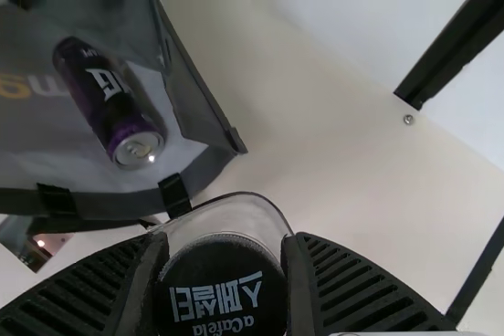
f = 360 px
Compute the norm of the vector from the black cap at column 219, row 294 to the can at column 130, row 137. Use a full sentence. Answer: Taking depth into account, the black cap at column 219, row 294 and the can at column 130, row 137 are 10.8 inches apart.
Work out which of the can and the black cap is closer to the camera. Use a full sentence. Answer: Of the can and the black cap, the shallower in depth is the black cap.
Could you tell me whether the can would fit into a gap 5 inches wide? (yes/no) Answer: Yes
What is the length of the can at its widest or tallest, whichever is longer? Use a full sentence. Answer: The span of the can along its longest direction is 6.3 inches.
